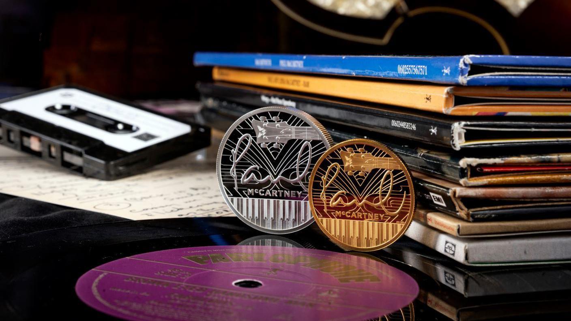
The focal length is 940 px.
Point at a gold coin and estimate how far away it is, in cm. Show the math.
Position in the image: (362, 195)
Edge pixels: (339, 143), (385, 246)
Apparent size = sqrt((385 - 339)^2 + (246 - 143)^2) = 113 px
Real size: about 3.4 cm
Distance from the camera = focal length * real size / apparent size = 940 * 3.4 / 113 = 28.3 cm
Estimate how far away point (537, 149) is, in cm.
27.8
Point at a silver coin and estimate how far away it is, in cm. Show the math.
Position in the image: (271, 167)
Edge pixels: (260, 230), (280, 106)
Apparent size = sqrt((280 - 260)^2 + (230 - 106)^2) = 126 px
Real size: about 4.0 cm
Distance from the camera = focal length * real size / apparent size = 940 * 4.0 / 126 = 29.8 cm
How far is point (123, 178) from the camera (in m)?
0.40
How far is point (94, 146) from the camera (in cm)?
38.6
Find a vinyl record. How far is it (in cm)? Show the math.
Position in the image: (246, 285)
Edge pixels: (78, 285), (418, 288)
Apparent size = sqrt((418 - 78)^2 + (288 - 285)^2) = 340 px
Real size: about 8.9 cm
Distance from the camera = focal length * real size / apparent size = 940 * 8.9 / 340 = 24.6 cm
